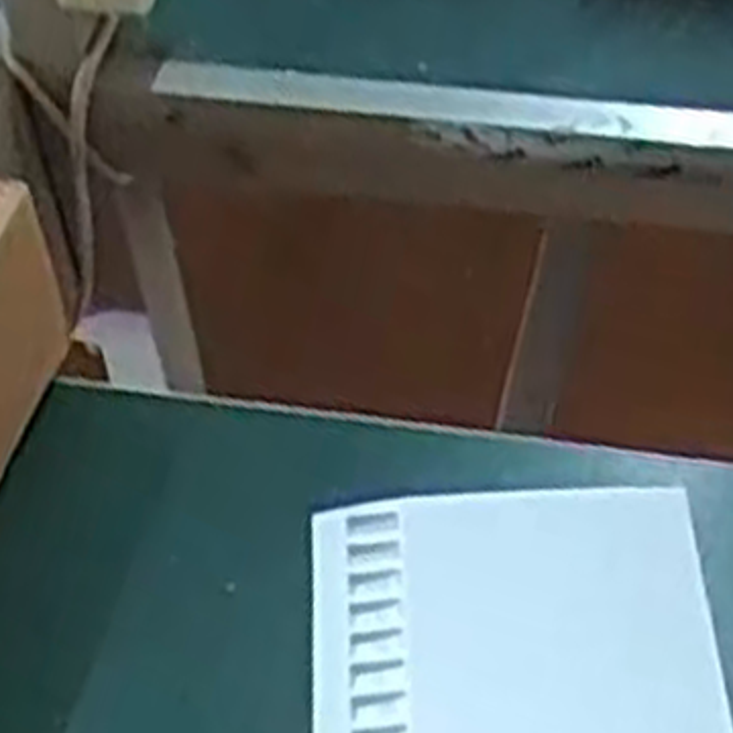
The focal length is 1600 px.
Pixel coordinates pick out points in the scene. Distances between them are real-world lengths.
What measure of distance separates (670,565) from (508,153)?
0.692ft

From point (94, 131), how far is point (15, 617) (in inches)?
9.41

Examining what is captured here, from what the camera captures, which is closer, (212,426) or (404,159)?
(212,426)

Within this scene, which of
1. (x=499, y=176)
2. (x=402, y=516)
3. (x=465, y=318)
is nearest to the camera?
(x=402, y=516)

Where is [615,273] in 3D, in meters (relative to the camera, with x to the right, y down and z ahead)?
(0.104, -0.038, 0.657)

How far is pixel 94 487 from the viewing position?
1.643 feet

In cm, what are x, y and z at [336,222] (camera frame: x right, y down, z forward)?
(-1.2, -6.1, 67.6)

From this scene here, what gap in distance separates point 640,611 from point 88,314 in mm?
366

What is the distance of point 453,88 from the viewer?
1.982ft

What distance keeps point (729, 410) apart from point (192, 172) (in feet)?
0.873

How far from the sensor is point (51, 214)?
684 mm

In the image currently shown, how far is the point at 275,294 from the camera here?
0.722 metres

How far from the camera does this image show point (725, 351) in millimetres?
691

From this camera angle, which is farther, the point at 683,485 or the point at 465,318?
the point at 465,318

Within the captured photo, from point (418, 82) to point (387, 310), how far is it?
134mm

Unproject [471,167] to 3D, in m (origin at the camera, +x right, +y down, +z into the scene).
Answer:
(0.041, -0.077, 0.617)

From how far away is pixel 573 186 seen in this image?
2.005 feet

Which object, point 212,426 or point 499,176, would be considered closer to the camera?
point 212,426

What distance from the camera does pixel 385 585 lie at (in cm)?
44.5

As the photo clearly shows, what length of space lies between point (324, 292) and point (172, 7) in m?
0.141

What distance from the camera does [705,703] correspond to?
1.365 ft

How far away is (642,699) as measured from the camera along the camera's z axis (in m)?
0.419

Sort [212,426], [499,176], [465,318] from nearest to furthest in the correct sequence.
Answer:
[212,426], [499,176], [465,318]
